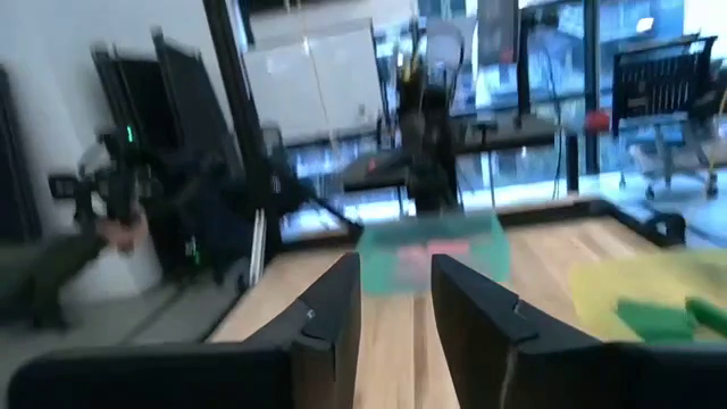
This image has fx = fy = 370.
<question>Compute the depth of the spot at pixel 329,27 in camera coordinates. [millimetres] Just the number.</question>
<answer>3253</answer>
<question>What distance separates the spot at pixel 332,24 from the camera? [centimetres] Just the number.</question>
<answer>324.6</answer>
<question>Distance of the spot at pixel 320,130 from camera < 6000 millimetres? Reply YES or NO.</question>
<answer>YES</answer>
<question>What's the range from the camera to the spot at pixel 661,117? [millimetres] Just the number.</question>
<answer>2061</answer>
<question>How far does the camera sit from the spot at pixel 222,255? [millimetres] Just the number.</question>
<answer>895</answer>
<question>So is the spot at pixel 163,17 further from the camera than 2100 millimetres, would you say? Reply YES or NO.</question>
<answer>YES</answer>
